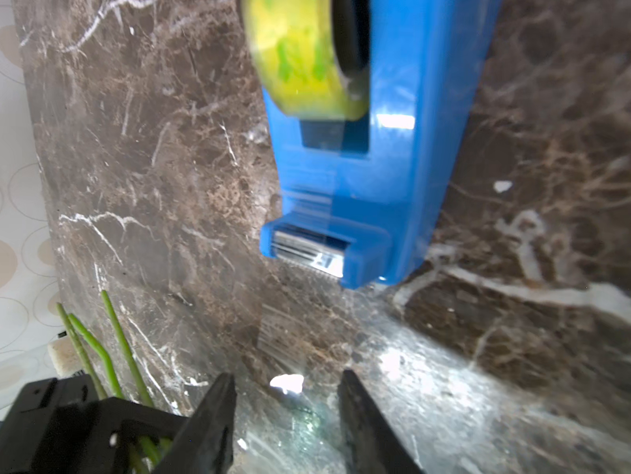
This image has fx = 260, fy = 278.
The left/right gap between the gripper fingers and the blue tape dispenser seen at column 400, row 164 measures 29 millimeters to the right.
The tool-frame vertical offset from the gripper line to the blue tape dispenser seen at column 400, row 164 comes out to 72 millimeters up.
In the pointing direction, the distance still to close between the jaws and the blue tape dispenser seen at column 400, row 164 is 7 millimeters.
